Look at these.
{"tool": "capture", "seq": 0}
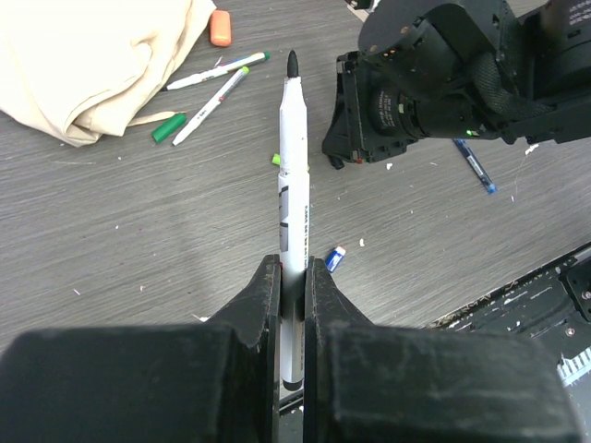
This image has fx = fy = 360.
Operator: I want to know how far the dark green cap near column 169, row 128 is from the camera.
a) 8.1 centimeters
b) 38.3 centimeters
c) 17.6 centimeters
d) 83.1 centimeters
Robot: b
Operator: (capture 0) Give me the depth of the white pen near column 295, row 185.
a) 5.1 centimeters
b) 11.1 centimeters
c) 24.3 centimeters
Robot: b
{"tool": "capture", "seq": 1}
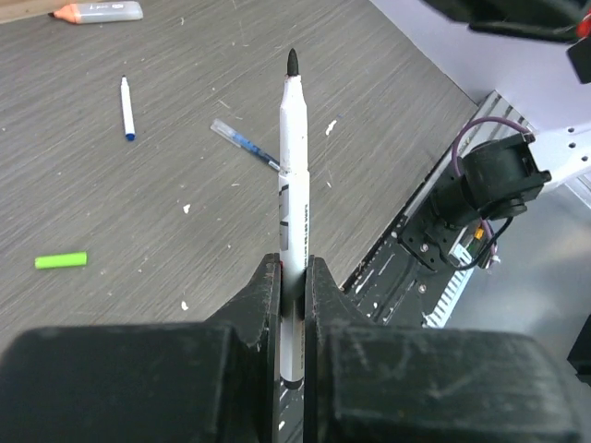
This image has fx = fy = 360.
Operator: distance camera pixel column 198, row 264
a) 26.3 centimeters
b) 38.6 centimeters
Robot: b
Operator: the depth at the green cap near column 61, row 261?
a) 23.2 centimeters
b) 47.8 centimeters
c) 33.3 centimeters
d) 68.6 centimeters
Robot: c
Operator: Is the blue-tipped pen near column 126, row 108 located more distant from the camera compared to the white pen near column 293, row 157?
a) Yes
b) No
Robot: a
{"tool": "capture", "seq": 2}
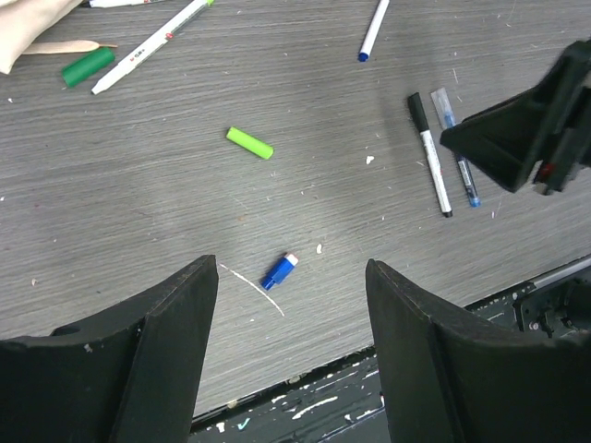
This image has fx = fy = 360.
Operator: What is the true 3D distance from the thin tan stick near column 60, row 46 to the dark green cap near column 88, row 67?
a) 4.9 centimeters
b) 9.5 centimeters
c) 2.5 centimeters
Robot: c
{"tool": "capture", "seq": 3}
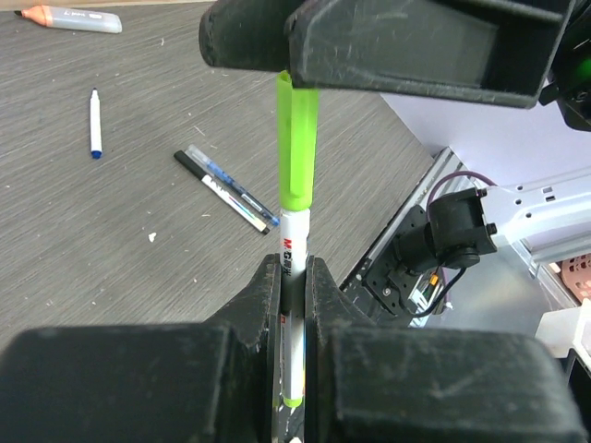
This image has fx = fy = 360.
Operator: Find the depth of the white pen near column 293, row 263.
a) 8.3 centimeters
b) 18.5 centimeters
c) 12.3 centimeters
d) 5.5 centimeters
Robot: c
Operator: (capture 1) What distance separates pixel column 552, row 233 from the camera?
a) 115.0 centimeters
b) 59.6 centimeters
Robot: b
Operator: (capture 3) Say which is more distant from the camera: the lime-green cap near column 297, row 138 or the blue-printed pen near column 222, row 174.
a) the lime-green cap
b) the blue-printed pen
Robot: b
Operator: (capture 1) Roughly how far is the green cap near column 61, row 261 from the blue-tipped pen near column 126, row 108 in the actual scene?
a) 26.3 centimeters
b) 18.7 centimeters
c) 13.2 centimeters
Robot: b
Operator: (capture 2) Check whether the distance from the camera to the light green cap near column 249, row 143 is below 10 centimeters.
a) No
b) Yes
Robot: a
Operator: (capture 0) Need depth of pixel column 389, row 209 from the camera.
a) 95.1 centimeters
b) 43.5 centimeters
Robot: b
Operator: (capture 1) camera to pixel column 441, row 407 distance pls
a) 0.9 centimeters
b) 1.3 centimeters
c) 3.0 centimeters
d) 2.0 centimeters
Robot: c
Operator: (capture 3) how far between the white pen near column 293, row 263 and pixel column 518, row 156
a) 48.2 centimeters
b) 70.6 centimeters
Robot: b
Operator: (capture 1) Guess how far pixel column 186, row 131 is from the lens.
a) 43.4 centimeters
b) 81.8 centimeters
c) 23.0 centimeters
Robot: a
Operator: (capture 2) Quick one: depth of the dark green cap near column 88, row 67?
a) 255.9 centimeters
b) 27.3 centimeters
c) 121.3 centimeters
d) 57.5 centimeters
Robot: b
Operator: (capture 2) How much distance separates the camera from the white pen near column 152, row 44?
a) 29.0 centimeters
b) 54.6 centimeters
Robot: a
